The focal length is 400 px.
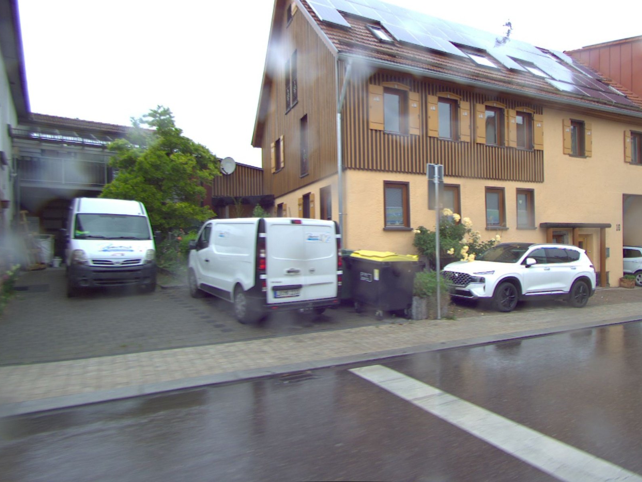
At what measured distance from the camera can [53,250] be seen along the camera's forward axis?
18.7 metres

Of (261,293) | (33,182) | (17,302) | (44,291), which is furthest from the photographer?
(33,182)

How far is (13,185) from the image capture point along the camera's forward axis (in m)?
15.1

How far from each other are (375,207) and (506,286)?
162 inches

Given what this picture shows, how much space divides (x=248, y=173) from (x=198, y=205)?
3.77m

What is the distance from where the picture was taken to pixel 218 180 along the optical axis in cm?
1847

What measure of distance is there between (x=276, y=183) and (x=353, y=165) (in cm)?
663

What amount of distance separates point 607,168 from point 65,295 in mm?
19362

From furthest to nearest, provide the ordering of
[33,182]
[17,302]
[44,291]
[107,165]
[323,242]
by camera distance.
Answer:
[107,165], [33,182], [44,291], [17,302], [323,242]

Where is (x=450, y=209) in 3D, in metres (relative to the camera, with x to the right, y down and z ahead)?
(3.85, -0.90, 11.55)

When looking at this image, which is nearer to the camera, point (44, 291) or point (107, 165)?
point (44, 291)

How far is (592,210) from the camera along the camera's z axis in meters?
15.3

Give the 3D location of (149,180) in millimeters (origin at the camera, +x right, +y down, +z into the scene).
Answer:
(-6833, -2311, 16224)

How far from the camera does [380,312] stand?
8230 millimetres

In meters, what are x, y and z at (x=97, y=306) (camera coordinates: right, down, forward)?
(-4.72, 1.34, 8.69)

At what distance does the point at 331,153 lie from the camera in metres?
11.8

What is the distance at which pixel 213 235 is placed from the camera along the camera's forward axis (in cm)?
876

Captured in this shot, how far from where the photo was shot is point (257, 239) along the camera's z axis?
23.3 ft

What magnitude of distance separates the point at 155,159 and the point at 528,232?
13725 mm

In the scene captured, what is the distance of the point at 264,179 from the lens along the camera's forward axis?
19.0 metres

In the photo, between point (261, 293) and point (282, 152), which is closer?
point (261, 293)

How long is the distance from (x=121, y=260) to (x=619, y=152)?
1896 centimetres

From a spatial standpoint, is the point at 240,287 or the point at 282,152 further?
the point at 282,152
